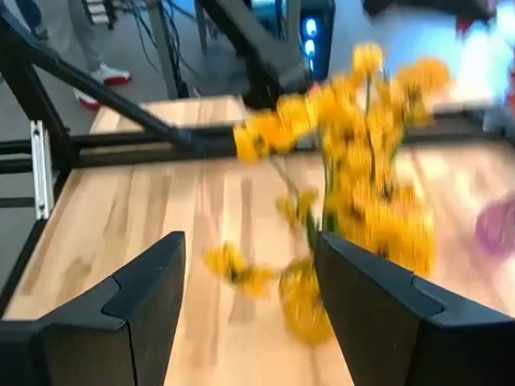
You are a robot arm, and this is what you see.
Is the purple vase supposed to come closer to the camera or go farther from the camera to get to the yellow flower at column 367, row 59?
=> closer
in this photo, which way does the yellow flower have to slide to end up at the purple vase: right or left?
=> right
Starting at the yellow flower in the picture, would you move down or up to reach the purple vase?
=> down
